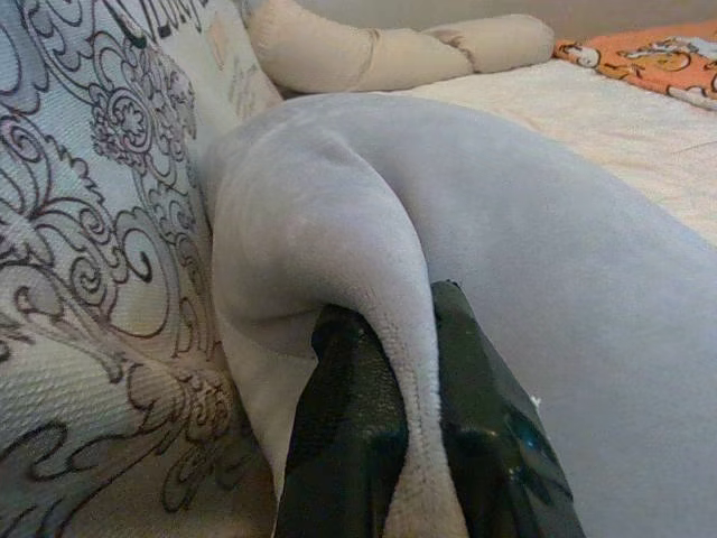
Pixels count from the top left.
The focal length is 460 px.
depth reading for the spot at pixel (309, 182): 11 cm.
the spot at pixel (27, 359)–the spot at pixel (142, 502) distance: 6 cm.
estimated depth of the spot at pixel (142, 502): 12 cm.
